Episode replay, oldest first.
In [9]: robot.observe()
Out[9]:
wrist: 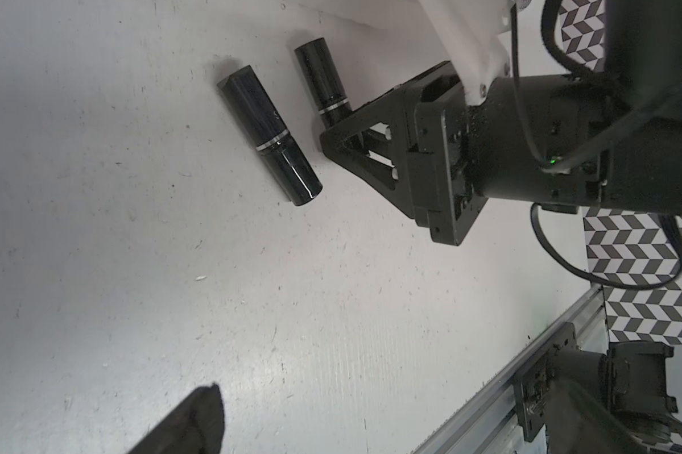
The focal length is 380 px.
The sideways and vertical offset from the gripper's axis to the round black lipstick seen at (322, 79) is 2.8 centimetres to the left and 3.0 centimetres up.
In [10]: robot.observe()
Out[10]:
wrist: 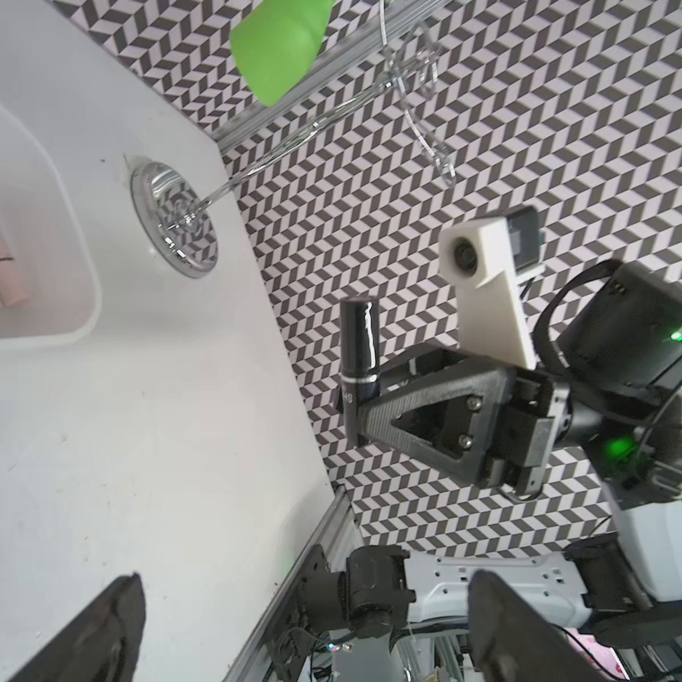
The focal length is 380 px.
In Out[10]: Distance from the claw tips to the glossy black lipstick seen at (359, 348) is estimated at 11.9 centimetres.
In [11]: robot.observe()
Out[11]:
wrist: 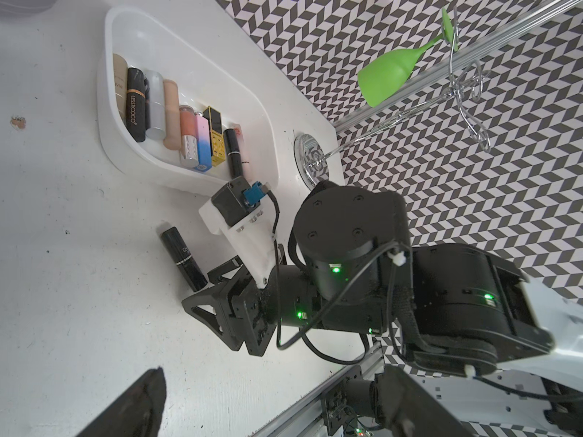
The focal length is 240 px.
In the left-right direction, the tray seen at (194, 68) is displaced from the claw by 9.2 centimetres to the left.
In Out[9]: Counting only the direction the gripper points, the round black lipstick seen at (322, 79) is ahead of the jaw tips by 18.3 centimetres.
